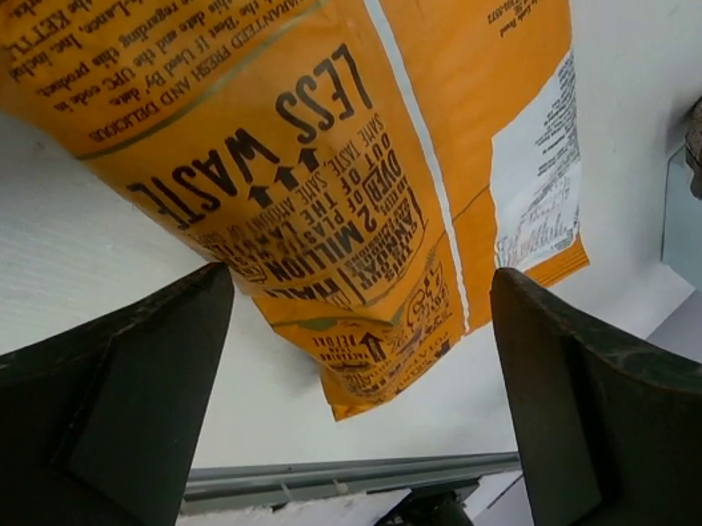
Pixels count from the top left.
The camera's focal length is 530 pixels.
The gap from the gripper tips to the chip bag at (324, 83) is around six centimetres.
